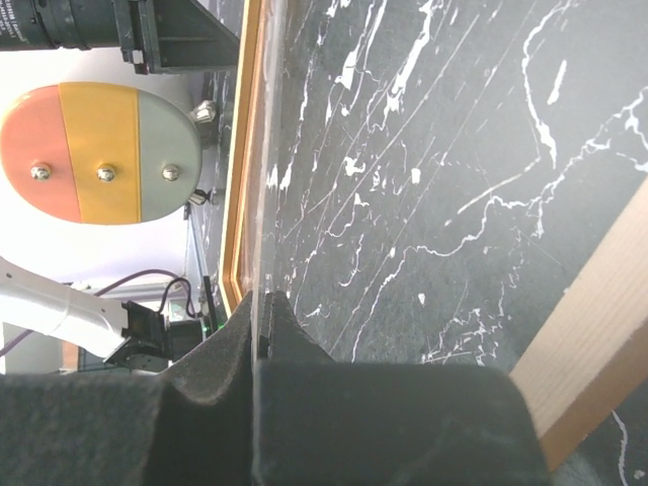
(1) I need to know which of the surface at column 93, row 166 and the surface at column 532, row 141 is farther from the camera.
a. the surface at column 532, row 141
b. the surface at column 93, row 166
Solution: b.
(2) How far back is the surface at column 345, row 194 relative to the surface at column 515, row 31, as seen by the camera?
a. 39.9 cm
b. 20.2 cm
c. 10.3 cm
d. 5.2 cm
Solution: c.
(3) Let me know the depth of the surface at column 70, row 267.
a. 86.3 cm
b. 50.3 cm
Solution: a.
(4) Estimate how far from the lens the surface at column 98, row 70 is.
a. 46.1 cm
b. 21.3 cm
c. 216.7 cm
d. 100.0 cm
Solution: a.
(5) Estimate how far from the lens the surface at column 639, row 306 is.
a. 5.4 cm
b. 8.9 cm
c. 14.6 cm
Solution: b.
